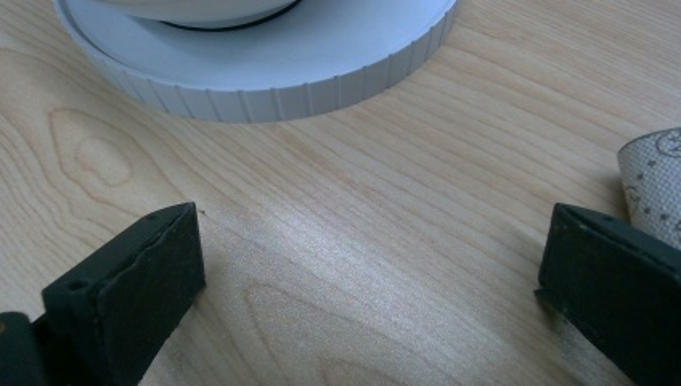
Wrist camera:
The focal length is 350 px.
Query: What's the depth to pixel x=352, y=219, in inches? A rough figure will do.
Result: 4 in
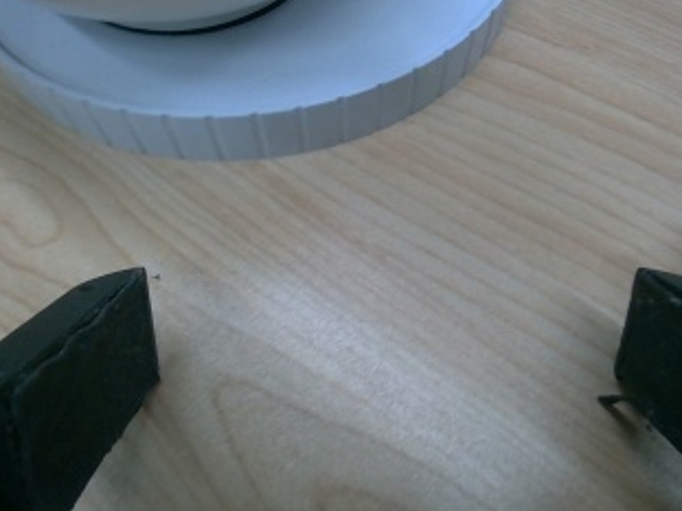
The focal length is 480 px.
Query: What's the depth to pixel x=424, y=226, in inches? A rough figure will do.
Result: 4 in
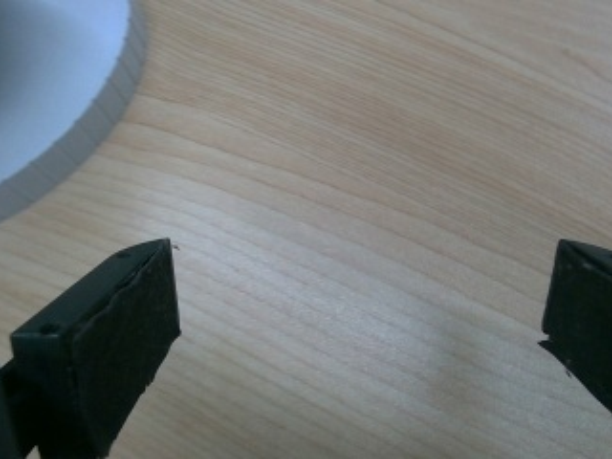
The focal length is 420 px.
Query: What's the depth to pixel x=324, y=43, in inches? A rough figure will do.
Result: 7 in
